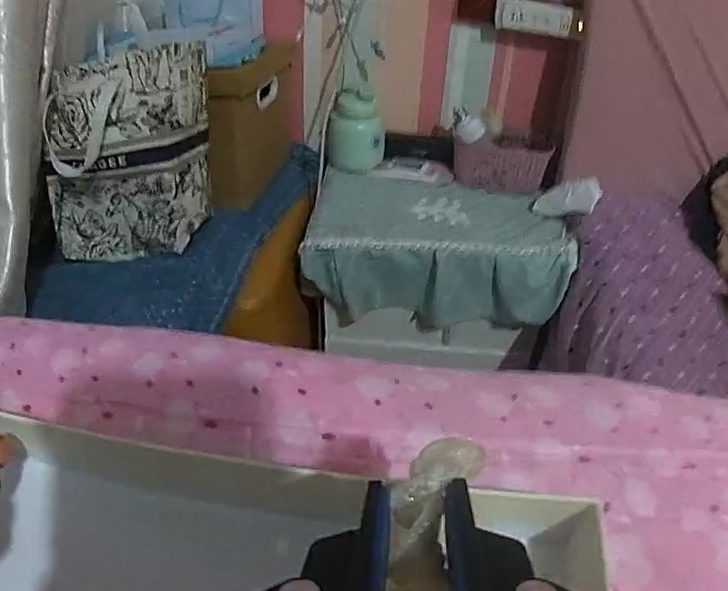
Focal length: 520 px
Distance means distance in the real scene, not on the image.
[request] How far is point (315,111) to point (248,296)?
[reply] Close to 18.9 inches.
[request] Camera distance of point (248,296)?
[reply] I'd say 30.9 inches.
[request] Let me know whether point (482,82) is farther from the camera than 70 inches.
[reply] no
